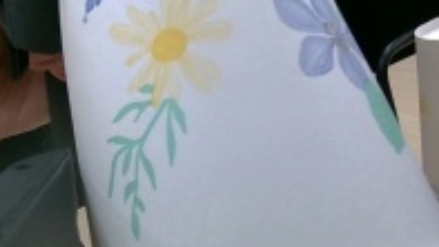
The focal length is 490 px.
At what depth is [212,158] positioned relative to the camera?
0.264ft

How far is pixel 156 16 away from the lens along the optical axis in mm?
88

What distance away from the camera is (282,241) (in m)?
0.076

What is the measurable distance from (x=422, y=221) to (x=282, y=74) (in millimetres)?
35

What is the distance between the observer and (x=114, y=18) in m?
0.091

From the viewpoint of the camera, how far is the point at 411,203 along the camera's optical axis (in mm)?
83

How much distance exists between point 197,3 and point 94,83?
0.024 meters

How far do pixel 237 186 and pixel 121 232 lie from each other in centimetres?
2.3

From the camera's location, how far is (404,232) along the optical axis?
0.260 ft

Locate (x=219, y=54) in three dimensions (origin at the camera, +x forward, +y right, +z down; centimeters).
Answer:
(8.5, 0.0, -1.2)

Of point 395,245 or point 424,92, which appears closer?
point 395,245

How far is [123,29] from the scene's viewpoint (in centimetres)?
8.9

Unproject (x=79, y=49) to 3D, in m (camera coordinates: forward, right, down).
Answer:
(0.095, -0.027, -0.014)

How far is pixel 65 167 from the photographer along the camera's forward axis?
0.088 meters

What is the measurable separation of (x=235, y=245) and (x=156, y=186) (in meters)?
0.017

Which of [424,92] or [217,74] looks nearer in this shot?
[217,74]

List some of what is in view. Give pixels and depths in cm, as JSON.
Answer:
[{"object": "cup", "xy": [239, 101], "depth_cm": 8.2}]
